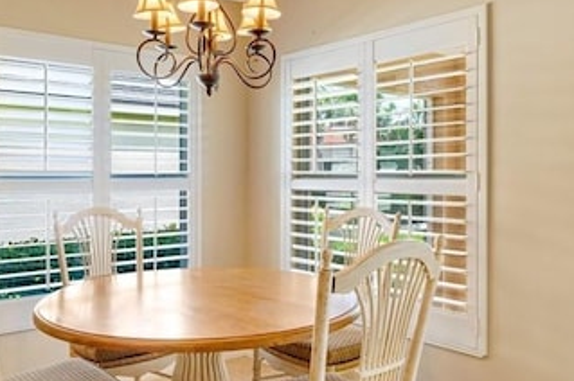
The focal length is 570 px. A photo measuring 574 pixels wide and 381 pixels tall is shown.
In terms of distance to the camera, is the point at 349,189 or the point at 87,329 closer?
the point at 87,329

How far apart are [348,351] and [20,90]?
2.12m

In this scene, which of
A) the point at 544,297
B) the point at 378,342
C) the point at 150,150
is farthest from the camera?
the point at 150,150

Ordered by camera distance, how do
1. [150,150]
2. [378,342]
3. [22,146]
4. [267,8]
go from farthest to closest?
[150,150], [22,146], [267,8], [378,342]

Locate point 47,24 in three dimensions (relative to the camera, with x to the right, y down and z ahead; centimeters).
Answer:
(-131, -91, 302)

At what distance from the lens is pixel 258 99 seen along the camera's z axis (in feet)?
12.7

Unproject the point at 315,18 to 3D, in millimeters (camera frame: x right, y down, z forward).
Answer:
(166, -1042, 3460)

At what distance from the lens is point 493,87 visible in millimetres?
2619

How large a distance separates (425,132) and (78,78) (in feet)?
6.25

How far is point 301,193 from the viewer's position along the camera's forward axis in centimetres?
361

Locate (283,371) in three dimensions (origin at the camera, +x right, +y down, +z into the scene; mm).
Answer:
(-21, 782, 2448)

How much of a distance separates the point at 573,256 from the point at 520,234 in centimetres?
23

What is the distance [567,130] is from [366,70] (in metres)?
1.11

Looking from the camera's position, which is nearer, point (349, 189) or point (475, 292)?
point (475, 292)

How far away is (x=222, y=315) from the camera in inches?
72.4

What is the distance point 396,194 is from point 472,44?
0.82m

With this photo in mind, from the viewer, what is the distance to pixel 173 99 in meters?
3.56

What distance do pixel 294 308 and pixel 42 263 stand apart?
170cm

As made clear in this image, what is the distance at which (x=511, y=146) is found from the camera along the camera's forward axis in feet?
8.42

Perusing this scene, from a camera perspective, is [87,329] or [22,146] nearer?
[87,329]

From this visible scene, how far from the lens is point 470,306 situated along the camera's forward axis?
8.82 feet

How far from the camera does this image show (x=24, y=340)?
9.69 feet

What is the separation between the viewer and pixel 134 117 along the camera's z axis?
3368mm
